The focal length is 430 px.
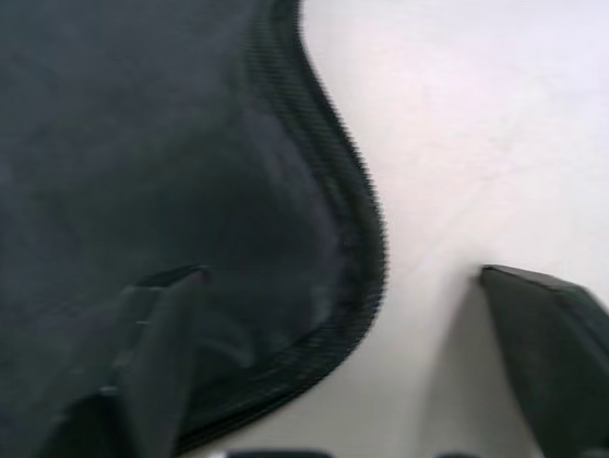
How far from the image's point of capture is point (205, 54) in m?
0.135

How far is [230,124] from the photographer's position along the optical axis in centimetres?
12.1

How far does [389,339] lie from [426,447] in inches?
0.99

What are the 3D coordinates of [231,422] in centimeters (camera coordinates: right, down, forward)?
(-1.6, 4.2, 9.1)

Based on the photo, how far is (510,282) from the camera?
0.290 feet

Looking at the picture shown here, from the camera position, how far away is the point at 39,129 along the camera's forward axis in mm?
136

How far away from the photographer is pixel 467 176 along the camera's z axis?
115 millimetres

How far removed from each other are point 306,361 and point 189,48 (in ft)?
0.339

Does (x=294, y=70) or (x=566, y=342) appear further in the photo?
(x=294, y=70)

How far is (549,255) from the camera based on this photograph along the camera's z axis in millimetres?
106

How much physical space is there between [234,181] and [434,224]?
0.175 ft

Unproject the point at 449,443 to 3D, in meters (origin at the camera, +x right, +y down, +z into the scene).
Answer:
(0.032, 0.048, 0.094)

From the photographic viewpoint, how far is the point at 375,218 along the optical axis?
109 mm

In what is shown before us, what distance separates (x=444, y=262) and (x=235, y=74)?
0.080 m

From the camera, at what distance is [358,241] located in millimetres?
103

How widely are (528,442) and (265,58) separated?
0.119 m

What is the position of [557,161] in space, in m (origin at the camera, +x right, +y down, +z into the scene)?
(0.067, -0.018, 0.114)

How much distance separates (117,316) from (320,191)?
0.057 metres

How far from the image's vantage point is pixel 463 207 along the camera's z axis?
0.112 m

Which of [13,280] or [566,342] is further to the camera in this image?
[13,280]
